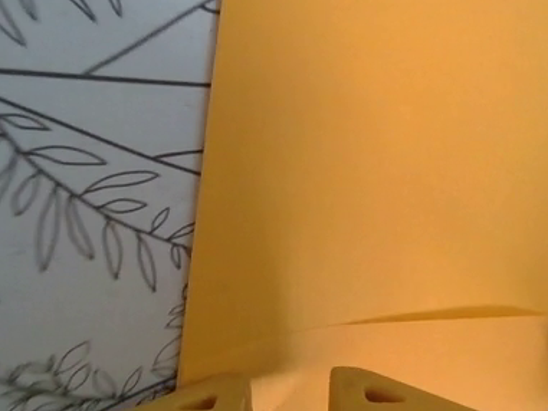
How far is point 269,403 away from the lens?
0.331 ft

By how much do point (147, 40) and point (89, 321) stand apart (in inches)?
1.44

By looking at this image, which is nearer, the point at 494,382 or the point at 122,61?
the point at 122,61

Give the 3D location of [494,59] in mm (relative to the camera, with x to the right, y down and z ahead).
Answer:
(42, -28, 106)

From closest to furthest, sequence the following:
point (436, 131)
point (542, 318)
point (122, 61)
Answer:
point (122, 61), point (436, 131), point (542, 318)

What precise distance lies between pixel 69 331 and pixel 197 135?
0.098 ft

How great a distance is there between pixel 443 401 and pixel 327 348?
29 millimetres

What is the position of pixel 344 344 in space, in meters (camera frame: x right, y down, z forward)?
(0.013, 0.026, 0.107)

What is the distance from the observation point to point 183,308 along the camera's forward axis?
0.084 meters

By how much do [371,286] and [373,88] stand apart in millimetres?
38

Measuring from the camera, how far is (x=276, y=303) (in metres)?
0.092

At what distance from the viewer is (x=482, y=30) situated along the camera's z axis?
3.98 inches

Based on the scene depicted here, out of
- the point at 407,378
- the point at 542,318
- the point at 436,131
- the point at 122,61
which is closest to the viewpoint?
the point at 122,61

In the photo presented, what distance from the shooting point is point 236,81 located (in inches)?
2.94

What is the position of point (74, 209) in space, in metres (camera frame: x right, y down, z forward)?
(-0.024, 0.000, 0.067)

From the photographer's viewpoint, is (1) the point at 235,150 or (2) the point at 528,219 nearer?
(1) the point at 235,150

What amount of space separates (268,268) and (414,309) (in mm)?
43

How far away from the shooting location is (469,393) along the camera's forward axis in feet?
0.475

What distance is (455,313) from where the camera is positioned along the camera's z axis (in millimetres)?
128

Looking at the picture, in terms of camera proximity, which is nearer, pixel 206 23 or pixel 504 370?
pixel 206 23

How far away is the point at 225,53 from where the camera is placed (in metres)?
0.072

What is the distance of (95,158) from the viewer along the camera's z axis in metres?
0.067
